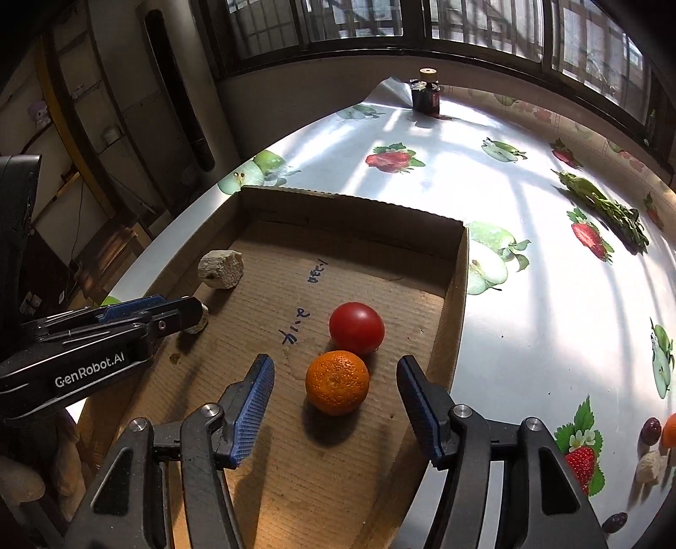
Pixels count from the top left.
> How far into the scene is the orange at (336, 380), counting from the camera in mm?
118
> Before I do anything, I need to know how wide the orange at (336, 380) is. Use mm.
31
> what's the real distance the orange at (336, 380) to the beige chunk at (222, 267)
Use mm.
117
